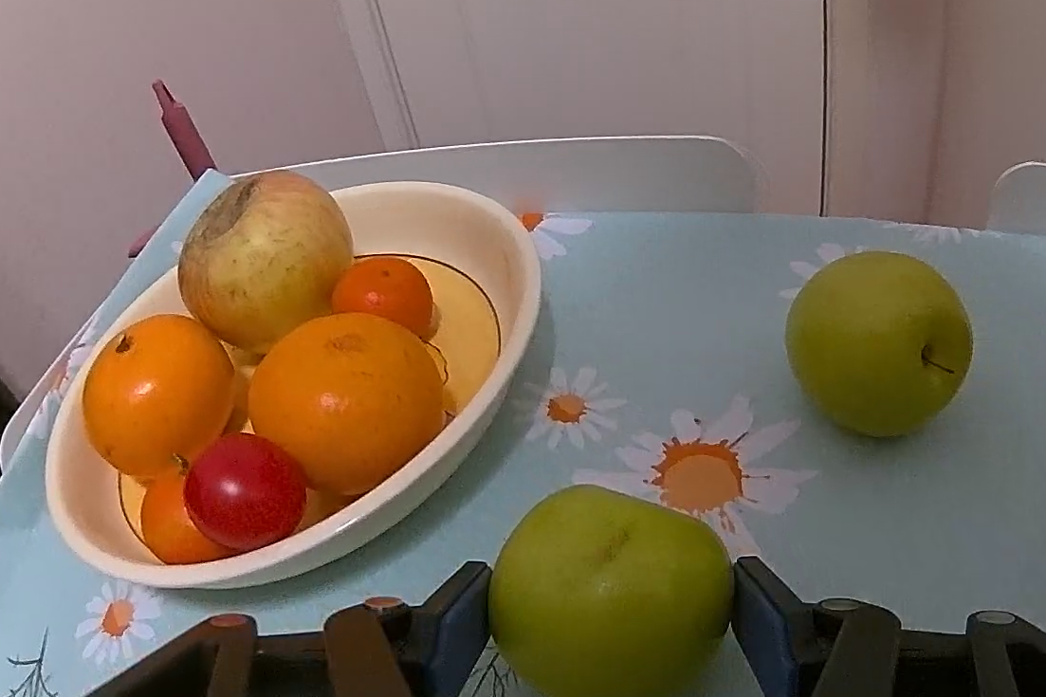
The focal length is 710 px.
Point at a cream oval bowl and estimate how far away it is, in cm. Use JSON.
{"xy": [486, 214], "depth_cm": 25.8}
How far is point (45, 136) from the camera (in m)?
0.543
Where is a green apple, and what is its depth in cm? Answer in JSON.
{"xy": [612, 598], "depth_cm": 12.3}
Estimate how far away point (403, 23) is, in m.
1.060
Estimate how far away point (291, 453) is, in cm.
17.8
